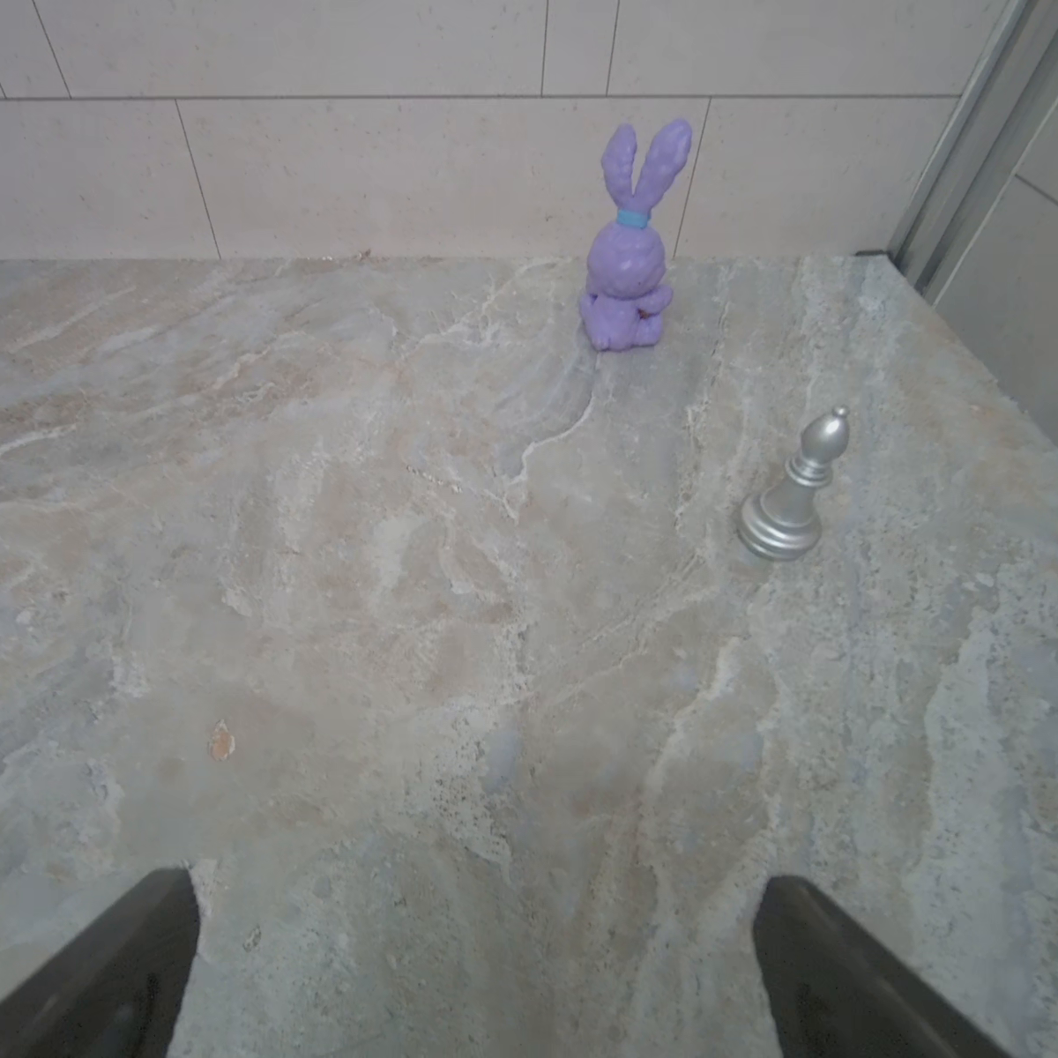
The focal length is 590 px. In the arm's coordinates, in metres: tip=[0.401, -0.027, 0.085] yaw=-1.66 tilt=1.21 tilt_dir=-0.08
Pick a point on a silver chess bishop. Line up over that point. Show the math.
Silver chess bishop: pixel (786, 499)
Where the gripper would land: (479, 986)
Error right in the picture ≈ 0.110 m
Error up in the picture ≈ 0.132 m
Picture right, in the arm's axes = (cos(yaw), sin(yaw)) = (cos(-1.66), sin(-1.66)) = (-0.089, -0.996)
Picture up, in the arm's axes = (-sin(yaw), cos(yaw)) = (0.996, -0.089)
Move = error right × picture right + error up × picture up = 0.110 × (-0.089, -0.996) + 0.132 × (0.996, -0.089) = (0.122, -0.121) m
New position = tip + move = (0.401, -0.027) + (0.122, -0.121) = (0.523, -0.148) m
Distance to move = √(0.122² + (-0.121)²) = 0.172 m
Lined up already (within 0.02 m)? 0.172 ≥ 0.02, so no
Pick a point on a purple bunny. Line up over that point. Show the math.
Purple bunny: pixel (628, 264)
Where the gripper would land: (479, 986)
Error right in the picture ≈ 0.069 m
Error up in the picture ≈ 0.253 m
Picture right, in the arm's axes = (cos(yaw), sin(yaw)) = (cos(-1.66), sin(-1.66)) = (-0.089, -0.996)
Picture up, in the arm's axes = (-sin(yaw), cos(yaw)) = (0.996, -0.089)
Move = error right × picture right + error up × picture up = 0.069 × (-0.089, -0.996) + 0.253 × (0.996, -0.089) = (0.246, -0.091) m
New position = tip + move = (0.401, -0.027) + (0.246, -0.091) = (0.647, -0.118) m
Distance to move = √(0.246² + (-0.091)²) = 0.262 m
Lined up already (within 0.02 m)? 0.262 ≥ 0.02, so no
